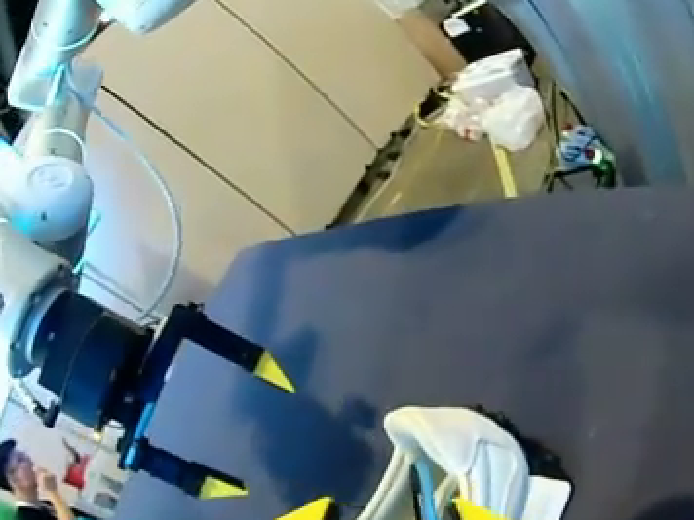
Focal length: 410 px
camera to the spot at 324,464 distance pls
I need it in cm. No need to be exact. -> 37cm
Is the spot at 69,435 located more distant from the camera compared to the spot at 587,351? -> Yep
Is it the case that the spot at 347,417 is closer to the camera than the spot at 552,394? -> Nope
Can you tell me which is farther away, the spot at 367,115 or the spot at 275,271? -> The spot at 367,115
